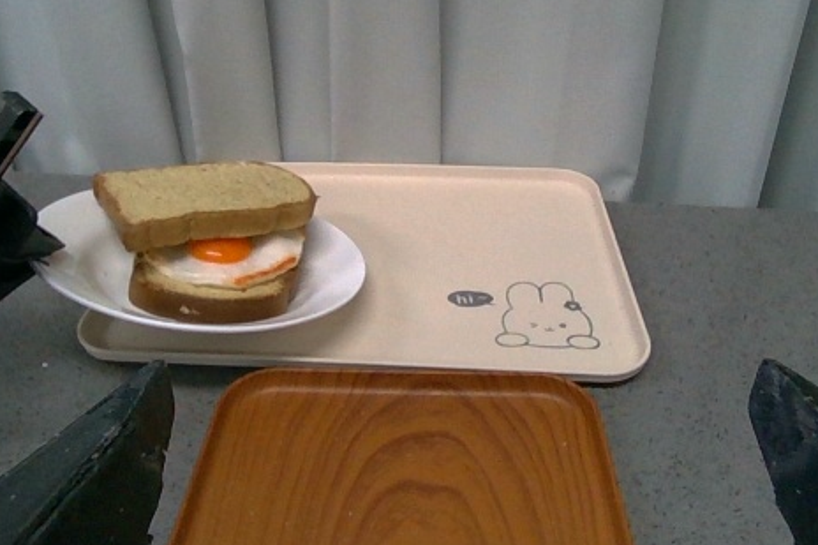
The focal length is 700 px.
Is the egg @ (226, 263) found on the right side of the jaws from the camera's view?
no
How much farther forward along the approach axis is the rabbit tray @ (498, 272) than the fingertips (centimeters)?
36.7 centimeters
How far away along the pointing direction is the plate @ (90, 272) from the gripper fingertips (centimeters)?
29.5 centimeters
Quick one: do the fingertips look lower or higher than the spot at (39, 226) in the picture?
lower
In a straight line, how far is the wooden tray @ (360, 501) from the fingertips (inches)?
11.4 inches
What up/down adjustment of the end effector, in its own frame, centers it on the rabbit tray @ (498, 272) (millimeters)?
down: 232 millimeters
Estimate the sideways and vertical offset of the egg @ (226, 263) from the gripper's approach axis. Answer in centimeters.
left: 11.5 centimeters, then down: 18.4 centimeters
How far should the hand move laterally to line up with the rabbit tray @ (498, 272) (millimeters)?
right: 72 millimeters
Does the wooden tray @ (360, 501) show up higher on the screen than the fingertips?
no
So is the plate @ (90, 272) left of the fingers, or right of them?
left
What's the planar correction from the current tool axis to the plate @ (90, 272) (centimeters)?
left: 20.1 centimeters, then down: 18.4 centimeters
